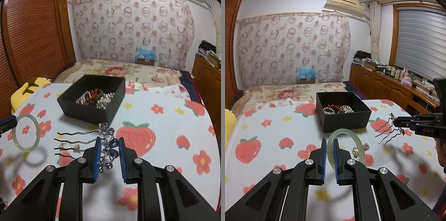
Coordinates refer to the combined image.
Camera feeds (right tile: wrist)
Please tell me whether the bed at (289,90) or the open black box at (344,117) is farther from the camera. the bed
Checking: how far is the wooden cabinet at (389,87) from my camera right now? 1.38 metres
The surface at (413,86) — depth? 1.25 metres
